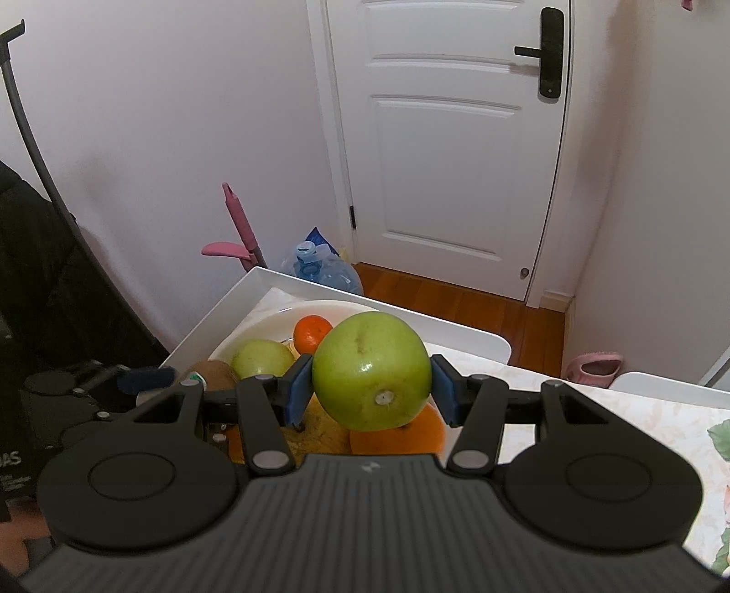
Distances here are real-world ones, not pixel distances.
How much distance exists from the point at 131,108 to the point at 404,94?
0.787 m

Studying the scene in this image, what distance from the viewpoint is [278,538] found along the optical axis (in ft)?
0.124

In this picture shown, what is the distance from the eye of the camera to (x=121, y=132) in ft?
1.649

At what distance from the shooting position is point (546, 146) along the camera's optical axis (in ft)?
2.830

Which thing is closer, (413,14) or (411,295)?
(413,14)

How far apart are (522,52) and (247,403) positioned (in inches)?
38.79

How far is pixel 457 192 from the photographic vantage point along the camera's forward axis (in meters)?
1.115

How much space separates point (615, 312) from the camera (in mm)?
669

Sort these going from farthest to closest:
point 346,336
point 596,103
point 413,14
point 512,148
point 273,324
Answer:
point 512,148 > point 413,14 > point 596,103 > point 273,324 > point 346,336

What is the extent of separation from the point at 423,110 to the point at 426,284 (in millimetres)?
718

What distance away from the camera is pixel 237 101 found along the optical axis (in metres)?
0.763

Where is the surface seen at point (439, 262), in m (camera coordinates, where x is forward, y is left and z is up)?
(1.359, -0.280, 0.087)

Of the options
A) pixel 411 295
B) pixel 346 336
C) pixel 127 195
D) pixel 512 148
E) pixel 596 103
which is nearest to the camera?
pixel 346 336

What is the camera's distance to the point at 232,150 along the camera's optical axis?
811mm

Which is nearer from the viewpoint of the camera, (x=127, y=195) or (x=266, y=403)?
(x=266, y=403)

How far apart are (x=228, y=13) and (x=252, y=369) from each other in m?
0.883

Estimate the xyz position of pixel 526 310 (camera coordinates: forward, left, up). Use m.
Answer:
(1.269, -0.629, -0.107)

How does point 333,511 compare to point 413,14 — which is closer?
point 333,511

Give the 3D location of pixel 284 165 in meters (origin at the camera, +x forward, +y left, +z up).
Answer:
(1.017, 0.273, 0.378)

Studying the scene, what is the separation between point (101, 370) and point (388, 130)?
1087 mm

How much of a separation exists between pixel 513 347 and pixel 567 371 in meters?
0.564

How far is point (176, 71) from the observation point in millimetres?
562

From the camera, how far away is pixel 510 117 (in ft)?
2.811
